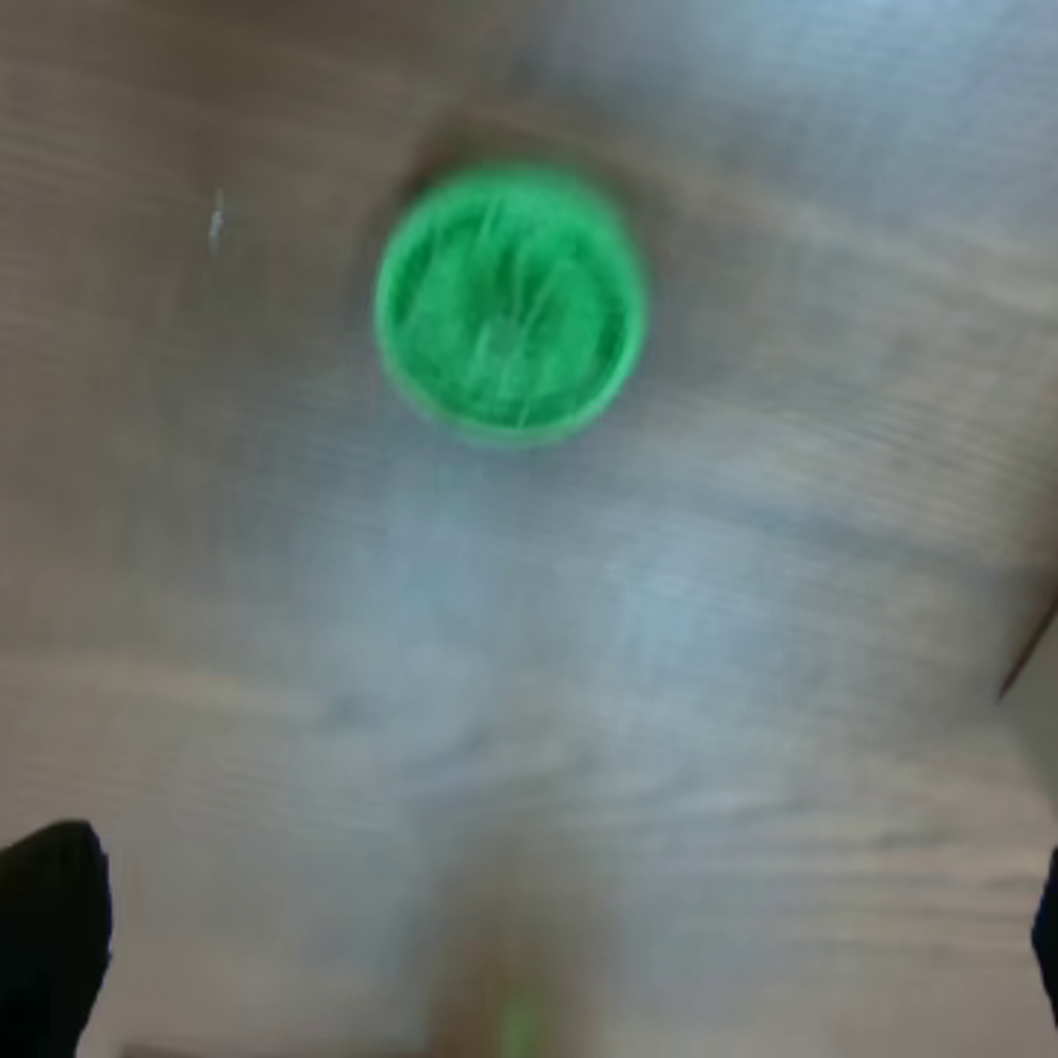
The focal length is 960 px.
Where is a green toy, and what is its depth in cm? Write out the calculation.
Position in the image: (512, 292)
Opposite edges: (377, 304), (645, 304)
Span in the image = 645 - 377 = 268 px
Physical span ≈ 5.0 cm
Depth = focal length × physical span / span in the image = 960 × 5.0 / 268 = 17.9 cm
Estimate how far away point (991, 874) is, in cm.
28.9
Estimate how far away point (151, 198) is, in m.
0.191
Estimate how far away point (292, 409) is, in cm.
21.5
